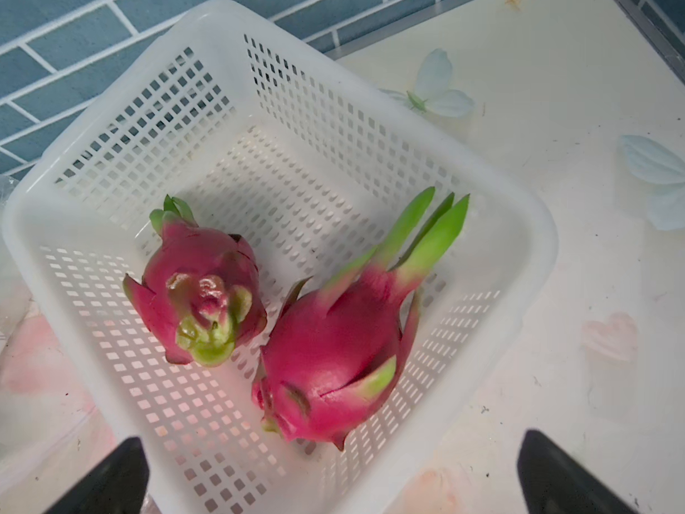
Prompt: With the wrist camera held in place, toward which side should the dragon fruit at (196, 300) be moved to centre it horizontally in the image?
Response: Right.

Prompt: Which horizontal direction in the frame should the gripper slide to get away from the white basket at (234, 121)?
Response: Right.

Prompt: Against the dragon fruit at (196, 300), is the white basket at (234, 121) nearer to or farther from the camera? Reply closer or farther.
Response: Farther.

